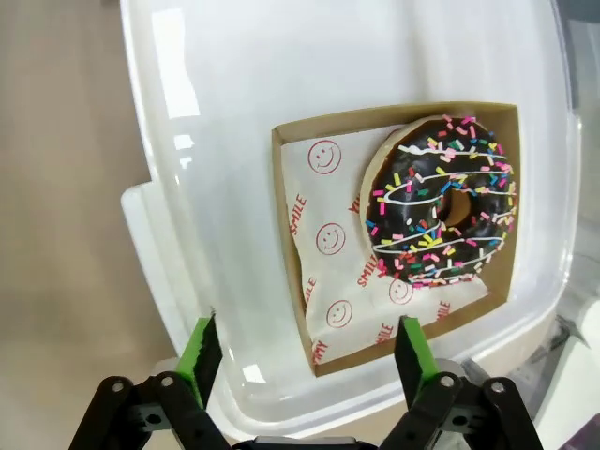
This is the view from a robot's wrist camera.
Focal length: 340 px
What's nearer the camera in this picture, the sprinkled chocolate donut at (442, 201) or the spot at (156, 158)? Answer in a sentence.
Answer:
Checking the sprinkled chocolate donut at (442, 201) against the spot at (156, 158), the one with less depth is the spot at (156, 158).
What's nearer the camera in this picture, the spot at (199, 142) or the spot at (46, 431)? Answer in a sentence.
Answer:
Checking the spot at (199, 142) against the spot at (46, 431), the one with less depth is the spot at (199, 142).
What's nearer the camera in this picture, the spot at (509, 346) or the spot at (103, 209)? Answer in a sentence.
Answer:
Checking the spot at (509, 346) against the spot at (103, 209), the one with less depth is the spot at (103, 209).
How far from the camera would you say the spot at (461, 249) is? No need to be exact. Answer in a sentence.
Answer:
The spot at (461, 249) lies at roughly 17 cm from the camera.
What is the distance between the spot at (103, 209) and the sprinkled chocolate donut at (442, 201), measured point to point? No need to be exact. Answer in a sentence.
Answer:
The sprinkled chocolate donut at (442, 201) lies at a distance from the spot at (103, 209) of about 17 cm.
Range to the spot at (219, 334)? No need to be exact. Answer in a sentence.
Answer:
From the lens, the spot at (219, 334) is about 18 cm away.
